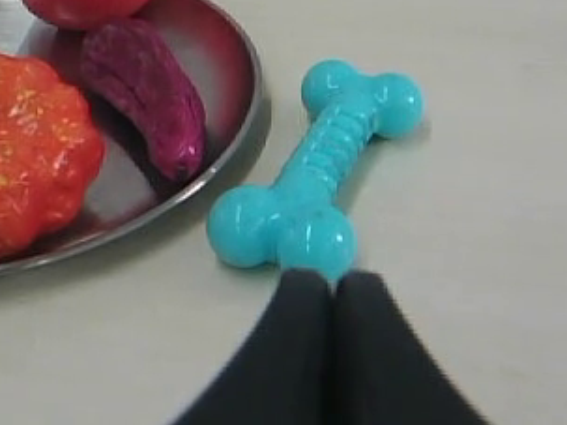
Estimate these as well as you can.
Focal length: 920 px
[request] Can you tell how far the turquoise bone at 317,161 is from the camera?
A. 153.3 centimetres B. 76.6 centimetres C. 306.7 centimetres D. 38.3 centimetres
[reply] D
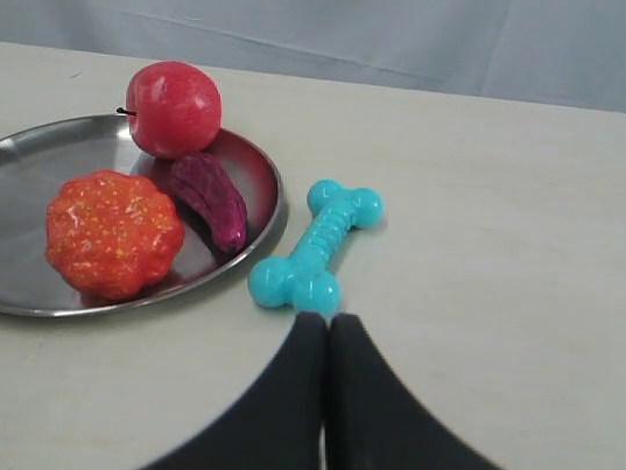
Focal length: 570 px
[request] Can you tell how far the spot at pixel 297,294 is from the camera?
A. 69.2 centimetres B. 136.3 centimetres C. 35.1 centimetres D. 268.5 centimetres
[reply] C
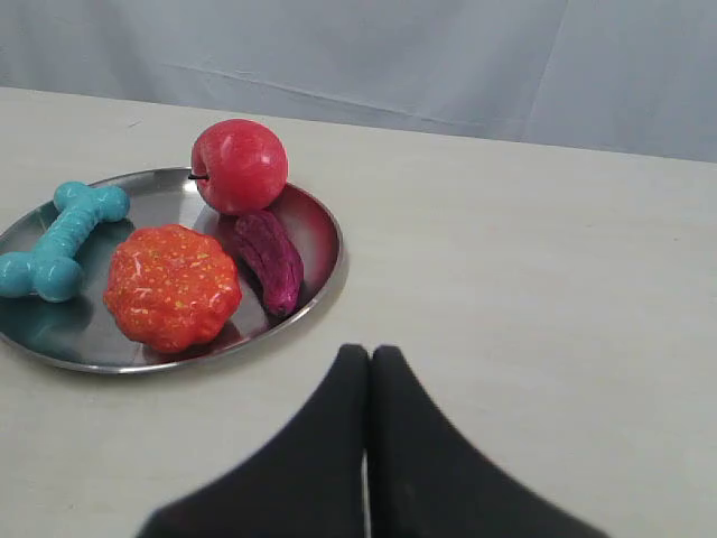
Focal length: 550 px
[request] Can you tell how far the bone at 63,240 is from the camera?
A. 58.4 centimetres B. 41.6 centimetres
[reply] B
